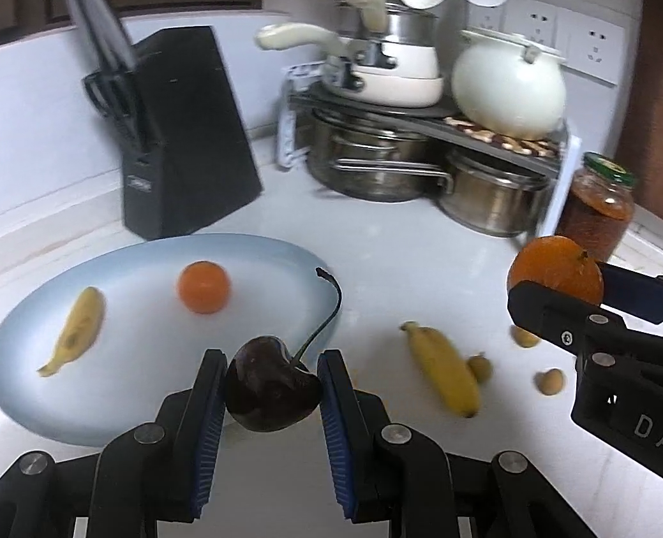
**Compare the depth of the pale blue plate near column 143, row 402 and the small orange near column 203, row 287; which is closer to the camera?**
The pale blue plate.

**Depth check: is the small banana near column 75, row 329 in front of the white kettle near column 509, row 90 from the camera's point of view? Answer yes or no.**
Yes.

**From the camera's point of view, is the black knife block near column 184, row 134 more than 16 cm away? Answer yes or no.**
Yes.

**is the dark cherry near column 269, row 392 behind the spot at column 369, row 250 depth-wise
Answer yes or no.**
No.

